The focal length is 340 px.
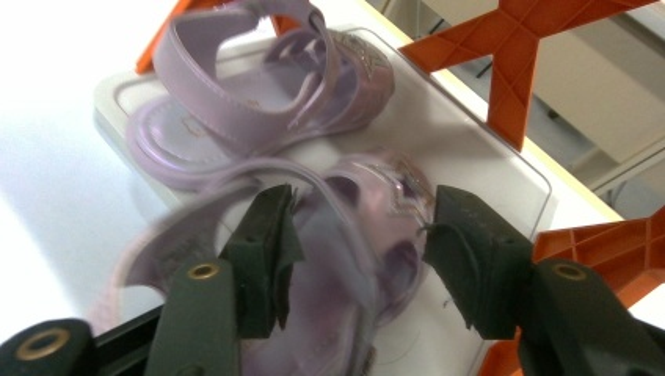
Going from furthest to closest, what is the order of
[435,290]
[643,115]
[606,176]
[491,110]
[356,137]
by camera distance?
1. [606,176]
2. [643,115]
3. [491,110]
4. [356,137]
5. [435,290]

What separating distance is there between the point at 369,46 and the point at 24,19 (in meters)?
0.201

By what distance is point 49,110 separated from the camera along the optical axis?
0.167m

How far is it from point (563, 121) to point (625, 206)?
751mm

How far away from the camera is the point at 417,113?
0.914 feet

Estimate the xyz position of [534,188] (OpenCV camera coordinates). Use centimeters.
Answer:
(16.6, 0.1, 27.8)

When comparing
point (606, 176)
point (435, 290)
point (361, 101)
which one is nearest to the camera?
point (435, 290)

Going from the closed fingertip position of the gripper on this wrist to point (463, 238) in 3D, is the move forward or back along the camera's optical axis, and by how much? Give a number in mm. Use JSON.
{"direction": "back", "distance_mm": 30}

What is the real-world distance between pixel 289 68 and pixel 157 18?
10.2cm

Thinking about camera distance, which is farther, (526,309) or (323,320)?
(323,320)

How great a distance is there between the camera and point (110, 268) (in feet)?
0.447

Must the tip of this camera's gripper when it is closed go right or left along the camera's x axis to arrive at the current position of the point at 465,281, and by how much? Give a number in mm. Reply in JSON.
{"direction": "right", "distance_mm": 23}

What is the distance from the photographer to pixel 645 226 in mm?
148

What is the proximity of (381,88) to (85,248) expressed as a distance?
18.3cm

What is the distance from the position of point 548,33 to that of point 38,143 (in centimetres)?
32.2

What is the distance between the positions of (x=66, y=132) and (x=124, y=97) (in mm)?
31

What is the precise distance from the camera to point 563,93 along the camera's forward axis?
168.9 cm

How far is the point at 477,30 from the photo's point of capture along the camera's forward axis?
10.96 inches

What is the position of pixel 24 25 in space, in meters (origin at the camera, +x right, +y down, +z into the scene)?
(-0.172, -0.091, 0.190)

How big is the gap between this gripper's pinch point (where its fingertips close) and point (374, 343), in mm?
75

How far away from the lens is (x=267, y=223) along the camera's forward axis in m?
0.078

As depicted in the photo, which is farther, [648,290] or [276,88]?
[276,88]

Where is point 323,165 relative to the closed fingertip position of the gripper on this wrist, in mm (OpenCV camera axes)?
(-14, -20, 91)

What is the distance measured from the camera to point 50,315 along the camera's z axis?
12.2cm

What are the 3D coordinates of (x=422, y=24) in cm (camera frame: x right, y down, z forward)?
(49.3, -89.2, 184.7)

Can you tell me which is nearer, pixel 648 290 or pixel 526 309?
pixel 526 309

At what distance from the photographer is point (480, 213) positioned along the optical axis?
8.3 cm
